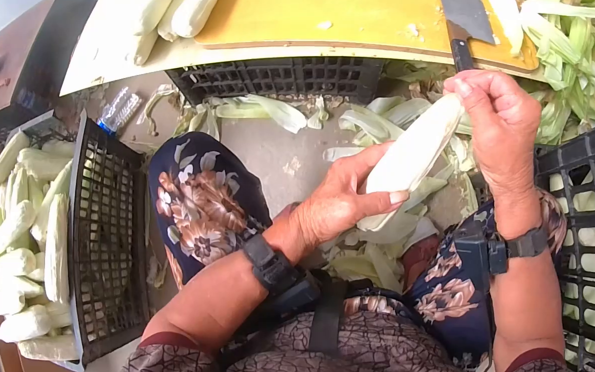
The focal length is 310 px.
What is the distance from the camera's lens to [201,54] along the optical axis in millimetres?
443

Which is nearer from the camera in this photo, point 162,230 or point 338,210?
point 338,210

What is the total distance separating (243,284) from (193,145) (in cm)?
15.0

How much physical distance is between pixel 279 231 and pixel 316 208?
0.043 meters

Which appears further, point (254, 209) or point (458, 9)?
point (458, 9)

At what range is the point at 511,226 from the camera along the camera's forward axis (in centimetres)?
22.7

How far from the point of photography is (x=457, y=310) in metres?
0.312

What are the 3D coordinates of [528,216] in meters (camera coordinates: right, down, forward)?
(0.202, 0.027, 0.216)

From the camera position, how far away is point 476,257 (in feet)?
0.783

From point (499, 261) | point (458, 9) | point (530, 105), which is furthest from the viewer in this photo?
point (458, 9)

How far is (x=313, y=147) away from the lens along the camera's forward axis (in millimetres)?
714

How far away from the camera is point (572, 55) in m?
0.324

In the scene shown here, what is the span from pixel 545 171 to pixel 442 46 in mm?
268

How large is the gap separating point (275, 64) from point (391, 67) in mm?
298

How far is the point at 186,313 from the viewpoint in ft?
0.888

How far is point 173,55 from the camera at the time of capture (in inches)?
17.70

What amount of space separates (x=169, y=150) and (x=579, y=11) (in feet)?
2.252

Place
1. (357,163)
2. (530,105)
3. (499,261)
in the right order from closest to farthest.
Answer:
1. (530,105)
2. (499,261)
3. (357,163)

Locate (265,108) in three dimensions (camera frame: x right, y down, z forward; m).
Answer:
(-0.081, -0.184, 0.723)

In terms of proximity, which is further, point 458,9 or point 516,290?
point 458,9

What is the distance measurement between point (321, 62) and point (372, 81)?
121mm

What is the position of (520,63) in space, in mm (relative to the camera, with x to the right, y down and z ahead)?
(364, -217, 389)

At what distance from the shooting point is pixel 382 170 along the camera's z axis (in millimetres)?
304
